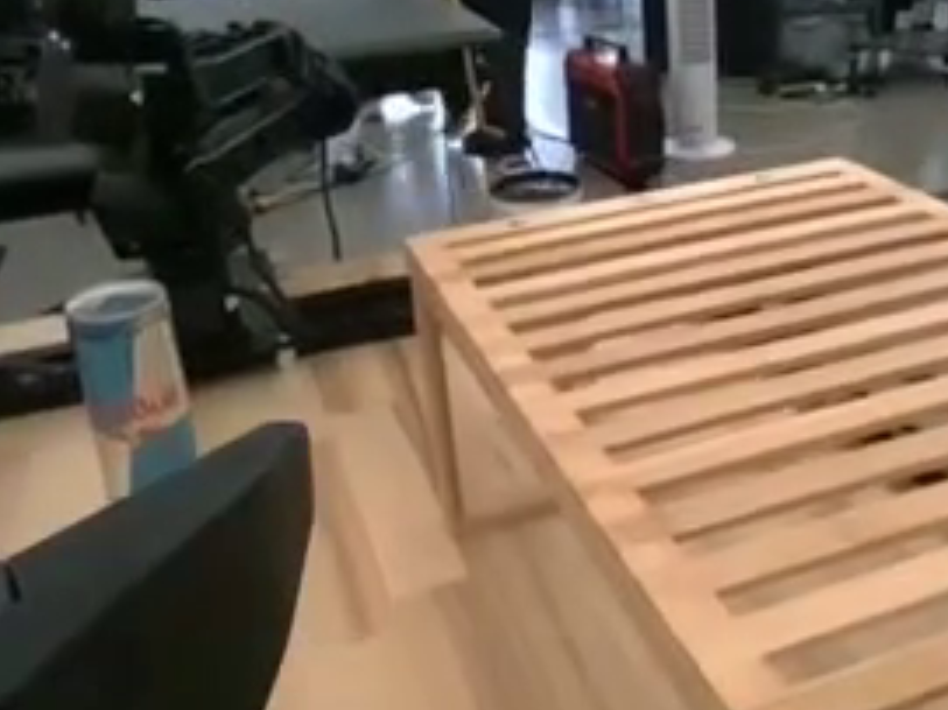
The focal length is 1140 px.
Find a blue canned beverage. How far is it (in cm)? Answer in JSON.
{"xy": [117, 313], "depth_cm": 59.3}
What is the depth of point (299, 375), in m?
0.809
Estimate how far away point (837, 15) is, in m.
5.315
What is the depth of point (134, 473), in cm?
61.9
